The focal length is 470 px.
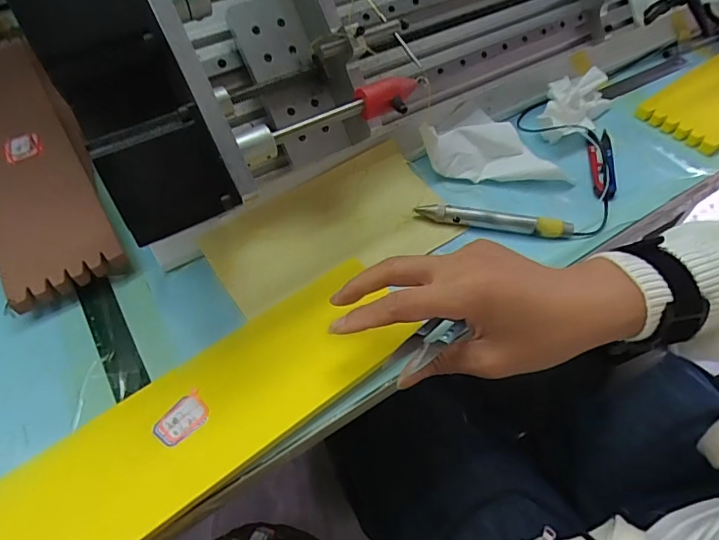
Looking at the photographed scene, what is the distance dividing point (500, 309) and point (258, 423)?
0.160 metres

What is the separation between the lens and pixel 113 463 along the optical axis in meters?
0.275

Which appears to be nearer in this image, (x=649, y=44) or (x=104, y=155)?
(x=104, y=155)

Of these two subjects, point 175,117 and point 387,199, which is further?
point 387,199

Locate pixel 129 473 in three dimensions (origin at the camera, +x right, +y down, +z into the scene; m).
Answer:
(-0.133, 0.117, 0.272)

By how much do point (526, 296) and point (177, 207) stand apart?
187mm

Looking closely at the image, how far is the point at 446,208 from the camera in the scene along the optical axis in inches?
15.21

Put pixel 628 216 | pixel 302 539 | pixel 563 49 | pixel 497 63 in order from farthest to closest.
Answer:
pixel 302 539 → pixel 563 49 → pixel 497 63 → pixel 628 216

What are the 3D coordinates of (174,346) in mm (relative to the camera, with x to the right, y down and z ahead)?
(-128, 53, 328)

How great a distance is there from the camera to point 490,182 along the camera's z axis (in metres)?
0.420

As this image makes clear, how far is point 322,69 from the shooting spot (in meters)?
0.341

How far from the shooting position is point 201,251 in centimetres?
37.0

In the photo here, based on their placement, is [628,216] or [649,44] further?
[649,44]

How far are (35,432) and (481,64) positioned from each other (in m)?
0.448

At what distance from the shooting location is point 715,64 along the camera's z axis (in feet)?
1.754

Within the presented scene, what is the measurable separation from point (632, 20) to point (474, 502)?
1.735ft

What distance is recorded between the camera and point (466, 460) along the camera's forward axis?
1.569ft

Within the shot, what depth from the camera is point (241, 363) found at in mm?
305

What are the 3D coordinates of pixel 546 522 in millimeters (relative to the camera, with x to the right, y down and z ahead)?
(167, 225, 422)

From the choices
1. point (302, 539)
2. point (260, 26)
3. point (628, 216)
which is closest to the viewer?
point (260, 26)

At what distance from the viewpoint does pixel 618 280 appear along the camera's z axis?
272mm

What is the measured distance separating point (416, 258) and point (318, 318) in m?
0.082

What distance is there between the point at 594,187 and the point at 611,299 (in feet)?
0.615
